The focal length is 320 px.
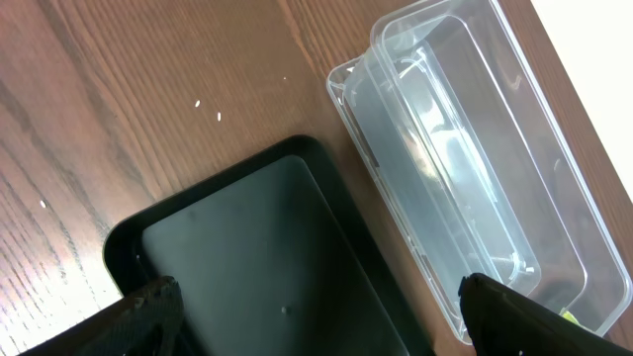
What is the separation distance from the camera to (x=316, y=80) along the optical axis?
331 millimetres

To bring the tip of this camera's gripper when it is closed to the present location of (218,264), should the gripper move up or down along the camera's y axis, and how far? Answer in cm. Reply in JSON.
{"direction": "down", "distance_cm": 4.1}

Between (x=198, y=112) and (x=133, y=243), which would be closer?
(x=133, y=243)

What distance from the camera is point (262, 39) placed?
319 millimetres

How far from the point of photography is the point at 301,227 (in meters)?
0.306

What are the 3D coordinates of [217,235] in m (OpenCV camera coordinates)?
(-0.089, 0.050, 0.282)

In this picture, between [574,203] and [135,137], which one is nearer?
[135,137]

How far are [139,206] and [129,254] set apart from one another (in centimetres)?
4.0

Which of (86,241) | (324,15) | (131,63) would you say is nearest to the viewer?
(86,241)

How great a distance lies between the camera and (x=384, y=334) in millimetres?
320

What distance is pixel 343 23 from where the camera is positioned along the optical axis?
1.148 ft

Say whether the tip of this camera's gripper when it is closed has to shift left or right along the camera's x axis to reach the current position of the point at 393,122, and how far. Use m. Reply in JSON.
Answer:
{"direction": "right", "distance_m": 0.062}

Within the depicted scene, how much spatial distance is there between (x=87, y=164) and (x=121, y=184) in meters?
0.030

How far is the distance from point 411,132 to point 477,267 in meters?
0.124

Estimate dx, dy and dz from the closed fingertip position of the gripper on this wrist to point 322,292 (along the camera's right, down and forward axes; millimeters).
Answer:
(5, 74, 210)

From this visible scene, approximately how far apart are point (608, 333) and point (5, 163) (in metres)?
0.673

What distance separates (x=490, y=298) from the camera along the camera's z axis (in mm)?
76

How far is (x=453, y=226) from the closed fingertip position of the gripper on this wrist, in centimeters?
20.4

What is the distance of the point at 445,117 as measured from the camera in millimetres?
369

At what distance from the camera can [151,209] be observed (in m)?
0.252

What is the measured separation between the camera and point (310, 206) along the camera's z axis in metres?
0.311

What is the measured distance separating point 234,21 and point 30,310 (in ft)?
0.968

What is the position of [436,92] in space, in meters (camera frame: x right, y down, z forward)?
(0.135, -0.099, 0.368)

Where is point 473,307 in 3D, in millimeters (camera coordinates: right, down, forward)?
(40, 34, 84)

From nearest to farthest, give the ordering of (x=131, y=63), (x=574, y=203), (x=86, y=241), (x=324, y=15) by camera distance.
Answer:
(x=86, y=241), (x=131, y=63), (x=574, y=203), (x=324, y=15)

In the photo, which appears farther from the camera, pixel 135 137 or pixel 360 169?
pixel 360 169

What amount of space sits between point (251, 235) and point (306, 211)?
5.6cm
